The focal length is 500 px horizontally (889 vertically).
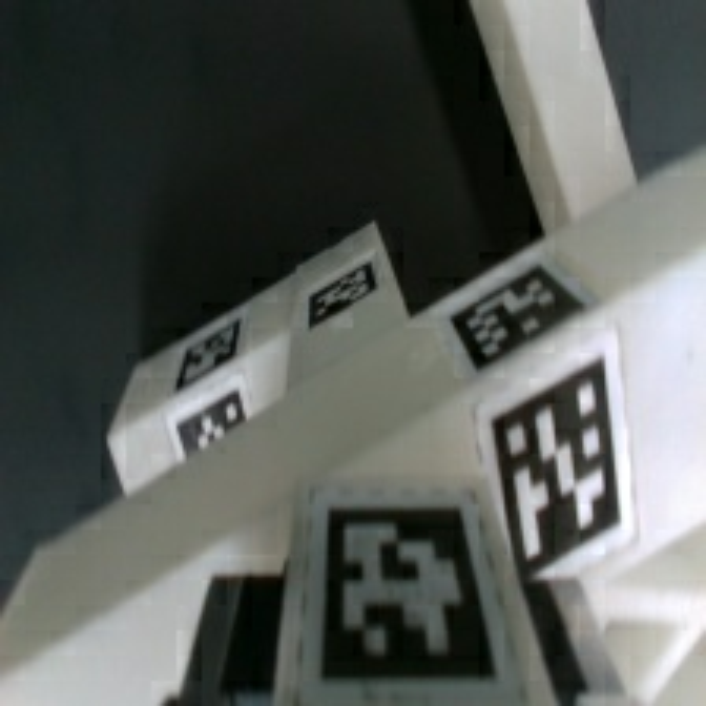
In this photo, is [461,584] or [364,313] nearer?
[461,584]

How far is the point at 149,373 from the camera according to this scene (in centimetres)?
16.9

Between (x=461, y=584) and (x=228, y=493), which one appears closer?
(x=461, y=584)

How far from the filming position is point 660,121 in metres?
0.18

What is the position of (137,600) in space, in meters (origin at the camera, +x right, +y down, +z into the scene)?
(-0.038, 0.024, 0.085)

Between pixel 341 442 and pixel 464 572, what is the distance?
0.095 feet

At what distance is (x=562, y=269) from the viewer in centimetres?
9.9

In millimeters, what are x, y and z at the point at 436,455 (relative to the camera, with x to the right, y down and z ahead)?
(14, 11, 86)

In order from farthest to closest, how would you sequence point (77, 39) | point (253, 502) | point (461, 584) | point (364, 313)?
1. point (77, 39)
2. point (364, 313)
3. point (253, 502)
4. point (461, 584)

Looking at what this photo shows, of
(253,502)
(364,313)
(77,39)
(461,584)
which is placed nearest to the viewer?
(461,584)

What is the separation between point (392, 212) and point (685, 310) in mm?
104

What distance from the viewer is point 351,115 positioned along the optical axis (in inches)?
6.68

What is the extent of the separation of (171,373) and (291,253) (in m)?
0.05

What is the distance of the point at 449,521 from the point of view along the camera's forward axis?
0.07m

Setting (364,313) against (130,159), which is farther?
(130,159)

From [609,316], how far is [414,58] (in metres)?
0.10

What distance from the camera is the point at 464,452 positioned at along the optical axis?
0.283 ft

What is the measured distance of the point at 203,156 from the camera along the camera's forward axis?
0.552 feet

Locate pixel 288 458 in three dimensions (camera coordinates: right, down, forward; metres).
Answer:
(-0.013, 0.012, 0.093)

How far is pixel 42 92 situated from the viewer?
161 millimetres

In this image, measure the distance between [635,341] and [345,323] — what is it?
2.62 inches

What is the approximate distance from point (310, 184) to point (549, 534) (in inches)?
4.31

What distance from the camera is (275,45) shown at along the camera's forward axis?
0.16 metres
